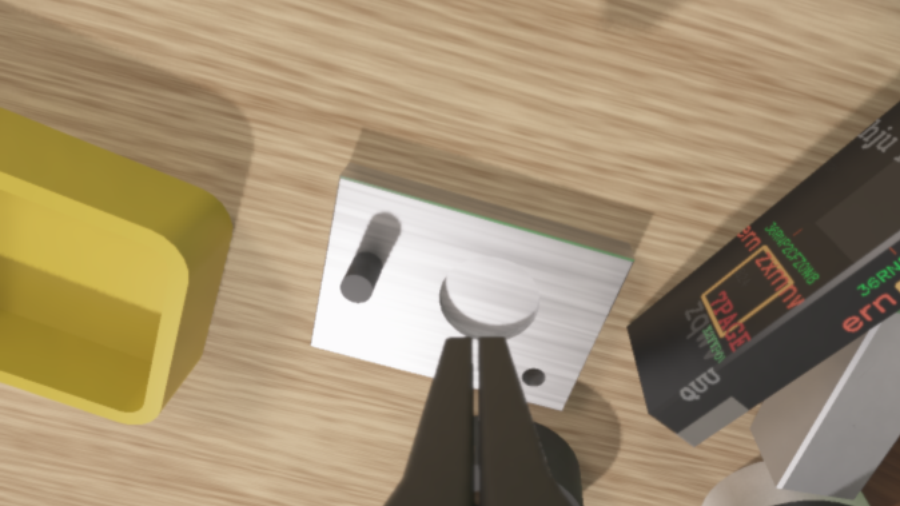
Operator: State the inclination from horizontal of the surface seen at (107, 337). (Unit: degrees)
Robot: 0
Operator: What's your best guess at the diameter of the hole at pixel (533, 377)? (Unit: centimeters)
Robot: 0.6
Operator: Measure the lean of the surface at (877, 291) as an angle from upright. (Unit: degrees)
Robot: 90
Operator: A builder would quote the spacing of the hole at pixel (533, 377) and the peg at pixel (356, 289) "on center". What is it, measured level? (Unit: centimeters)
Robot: 5.2
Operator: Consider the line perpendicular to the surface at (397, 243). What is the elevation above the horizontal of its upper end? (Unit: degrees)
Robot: 90
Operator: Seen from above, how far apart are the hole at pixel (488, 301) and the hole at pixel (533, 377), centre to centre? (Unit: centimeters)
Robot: 2.6
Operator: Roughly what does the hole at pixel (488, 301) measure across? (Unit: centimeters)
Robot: 2.5
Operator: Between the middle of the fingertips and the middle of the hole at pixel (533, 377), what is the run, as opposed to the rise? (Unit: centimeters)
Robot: 4.1
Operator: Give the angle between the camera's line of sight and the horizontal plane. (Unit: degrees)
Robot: 61
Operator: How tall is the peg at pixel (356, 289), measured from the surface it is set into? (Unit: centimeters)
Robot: 1.1
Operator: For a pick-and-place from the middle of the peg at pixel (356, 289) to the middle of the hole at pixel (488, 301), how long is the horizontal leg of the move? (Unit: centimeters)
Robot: 3.0
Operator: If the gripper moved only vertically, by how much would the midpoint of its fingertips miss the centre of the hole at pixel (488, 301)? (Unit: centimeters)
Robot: 1.6
